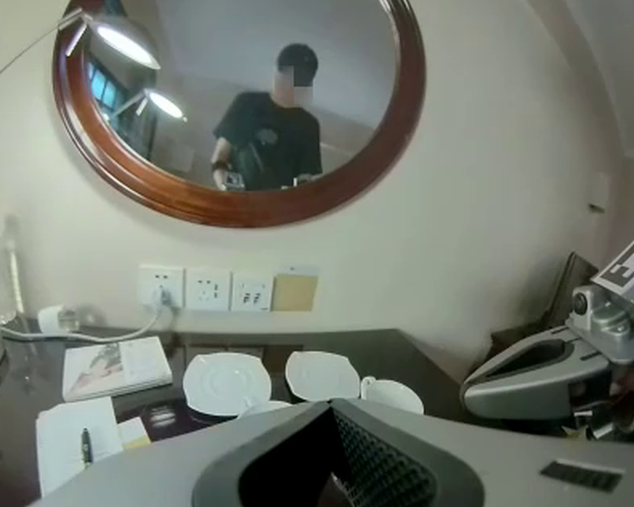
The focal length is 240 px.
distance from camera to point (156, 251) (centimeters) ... 43.5
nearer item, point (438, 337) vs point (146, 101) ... point (146, 101)
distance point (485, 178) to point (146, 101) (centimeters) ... 93.0
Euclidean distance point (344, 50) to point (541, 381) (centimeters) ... 63.3
